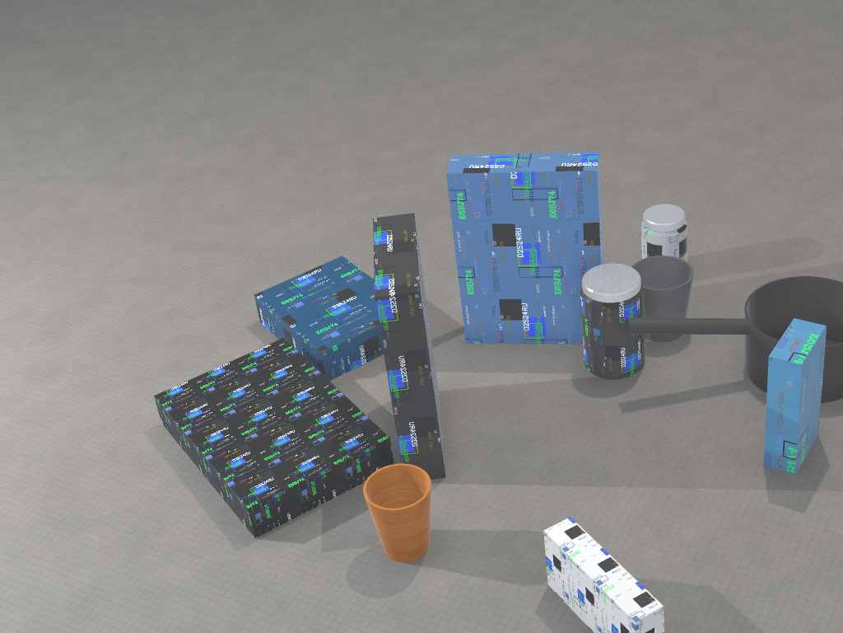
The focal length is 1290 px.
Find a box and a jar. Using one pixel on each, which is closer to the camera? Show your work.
Box: at (407, 343), depth ≈ 156.7 cm
Jar: at (607, 319), depth ≈ 175.7 cm
Depths: 156.7 < 175.7
Closer to the camera: box
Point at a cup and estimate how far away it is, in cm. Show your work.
Position in the image: (403, 523)
Opposite edges: (397, 464), (397, 560)
Size in the image = 560 − 464 = 96 px
Physical size ≈ 11.6 cm
Depth = focal length × physical size / size in the image = 1290 × 11.6 / 96 = 155.9 cm
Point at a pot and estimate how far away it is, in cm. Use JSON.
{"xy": [772, 321], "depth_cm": 184.3}
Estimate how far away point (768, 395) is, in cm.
157.5
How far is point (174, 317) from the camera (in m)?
2.09
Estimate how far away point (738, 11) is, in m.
2.85
